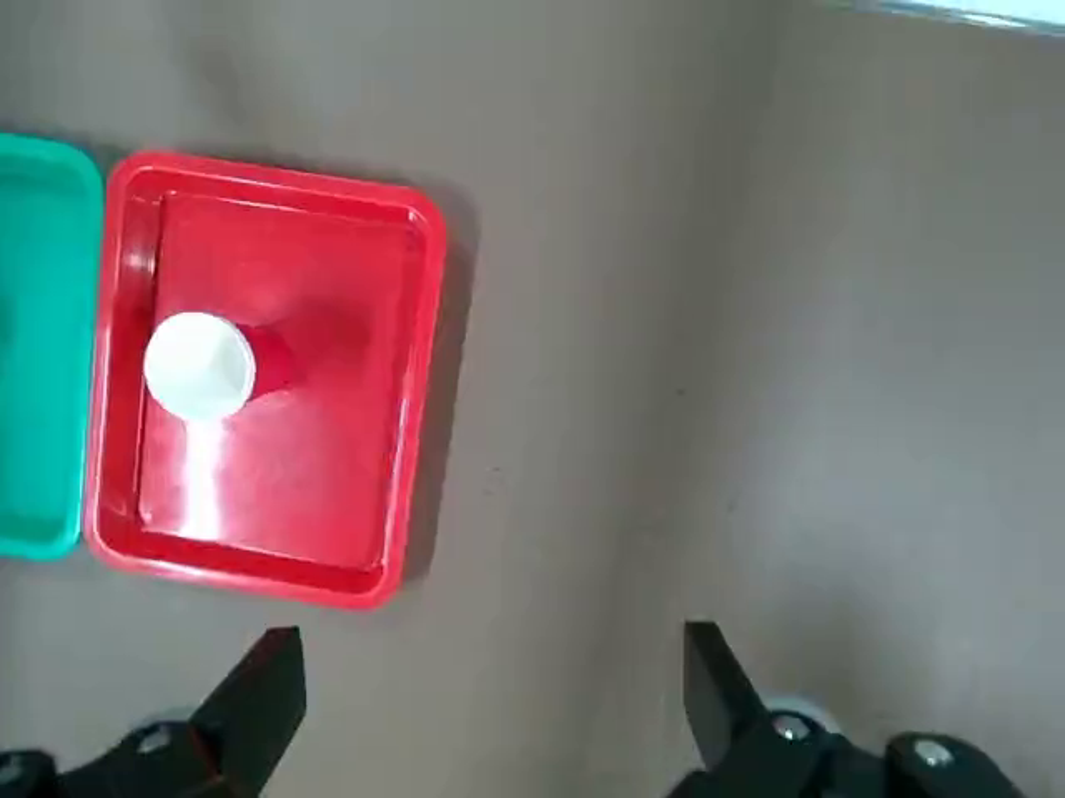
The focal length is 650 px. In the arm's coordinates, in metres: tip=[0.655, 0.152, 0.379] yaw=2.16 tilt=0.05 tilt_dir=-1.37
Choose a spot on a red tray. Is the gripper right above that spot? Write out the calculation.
Red tray: pixel (335, 501)
Going straight down, the gripper lands at: (548, 425)
Gap right in the image ≈ -0.178 m
Gap up in the image ≈ -0.064 m
Image right, in the arm's axes = (cos(yaw), sin(yaw)) = (cos(2.16), sin(2.16)) = (-0.556, 0.831)
Image up, in the arm's axes = (-sin(yaw), cos(yaw)) = (-0.831, -0.556)
Move = gap right × image right + gap up × image up = -0.178 × (-0.556, 0.831) + (-0.064) × (-0.831, -0.556) = (0.152, -0.112) m
Goal = tip + move = (0.655, 0.152) + (0.152, -0.112) = (0.807, 0.040) m
Distance to move = √(0.152² + (-0.112)²) = 0.189 m
Lined up (within 0.02 m)? 0.189 ≥ 0.02, so no
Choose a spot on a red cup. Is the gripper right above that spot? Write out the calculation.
Red cup: pixel (205, 368)
Going straight down, the gripper lands at: (548, 425)
Gap right in the image ≈ -0.221 m
Gap up in the image ≈ 0.053 m
Image right, in the arm's axes = (cos(yaw), sin(yaw)) = (cos(2.16), sin(2.16)) = (-0.556, 0.831)
Image up, in the arm's axes = (-sin(yaw), cos(yaw)) = (-0.831, -0.556)
Move = gap right × image right + gap up × image up = -0.221 × (-0.556, 0.831) + 0.053 × (-0.831, -0.556) = (0.079, -0.213) m
Goal = tip + move = (0.655, 0.152) + (0.079, -0.213) = (0.734, -0.061) m
Distance to move = √(0.079² + (-0.213)²) = 0.227 m
Lined up (within 0.02 m)? 0.227 ≥ 0.02, so no
